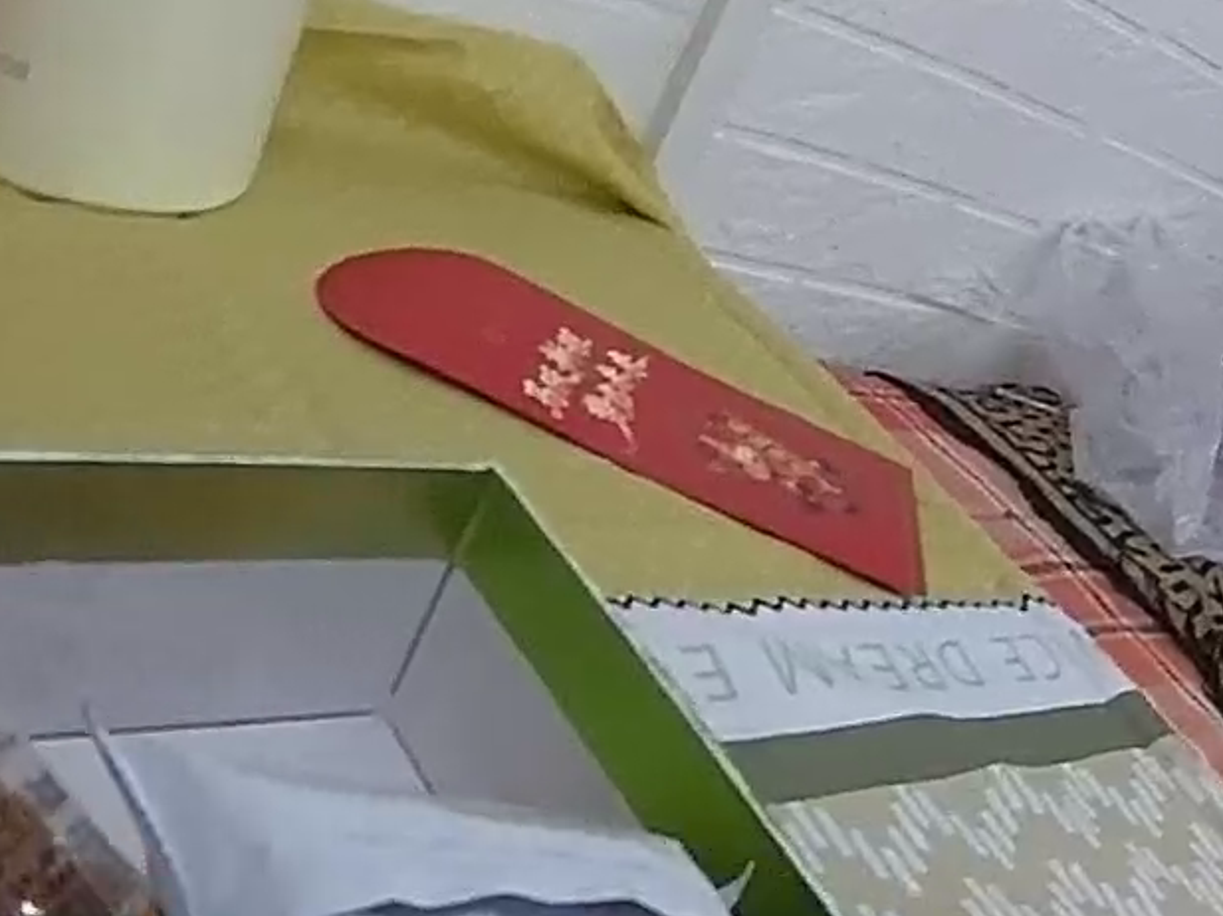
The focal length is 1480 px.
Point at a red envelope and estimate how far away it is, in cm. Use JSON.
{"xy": [454, 314], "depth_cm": 50.2}
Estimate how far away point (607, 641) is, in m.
0.263
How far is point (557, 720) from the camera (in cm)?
27.4
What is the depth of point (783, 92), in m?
0.734
